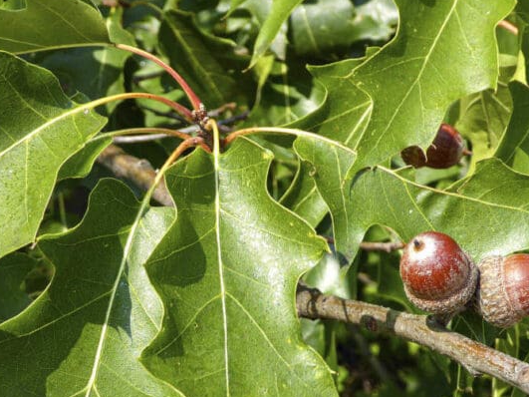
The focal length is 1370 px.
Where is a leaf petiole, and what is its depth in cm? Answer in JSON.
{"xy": [285, 132], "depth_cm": 43.3}
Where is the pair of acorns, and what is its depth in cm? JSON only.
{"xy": [474, 282], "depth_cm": 38.6}
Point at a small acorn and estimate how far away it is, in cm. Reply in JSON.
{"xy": [514, 287], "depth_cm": 37.9}
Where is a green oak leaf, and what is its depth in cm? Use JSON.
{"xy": [237, 328], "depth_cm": 38.7}
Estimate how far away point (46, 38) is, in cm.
43.8
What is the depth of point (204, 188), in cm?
40.8
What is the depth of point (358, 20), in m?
0.539
